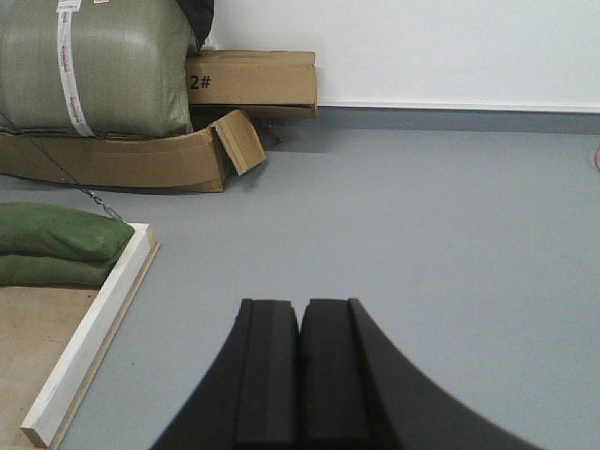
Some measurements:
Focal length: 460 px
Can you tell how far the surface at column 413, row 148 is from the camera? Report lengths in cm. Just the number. 201
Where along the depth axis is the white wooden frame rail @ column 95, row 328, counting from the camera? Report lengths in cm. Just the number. 117
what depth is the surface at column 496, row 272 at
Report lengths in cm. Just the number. 141
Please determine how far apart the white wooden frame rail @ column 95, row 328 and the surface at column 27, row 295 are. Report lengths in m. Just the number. 0.32
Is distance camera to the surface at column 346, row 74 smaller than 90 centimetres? nope
